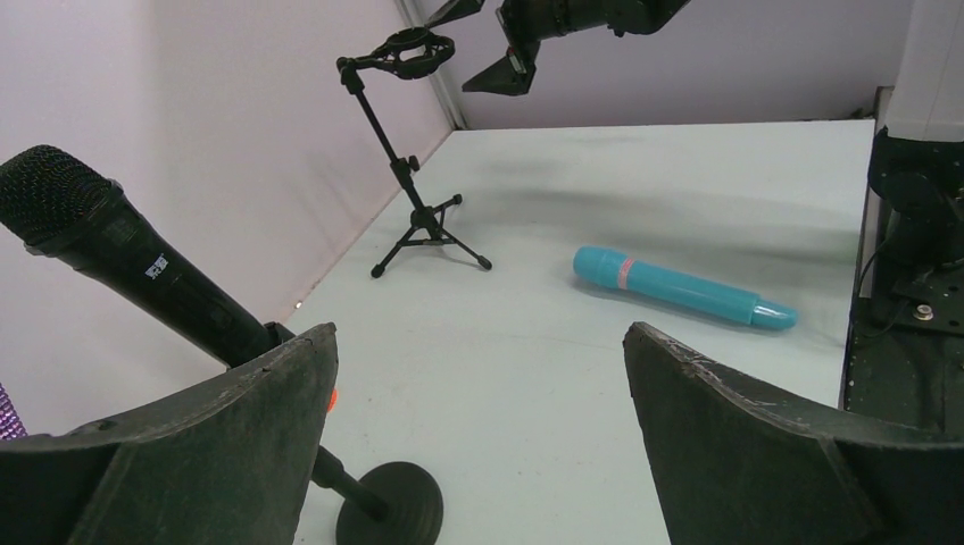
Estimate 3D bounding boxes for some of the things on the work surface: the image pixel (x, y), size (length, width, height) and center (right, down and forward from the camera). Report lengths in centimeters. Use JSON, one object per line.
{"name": "teal marker", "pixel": [604, 267], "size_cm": [22.8, 3.7, 3.7], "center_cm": [20.7, 2.1, 52.5]}

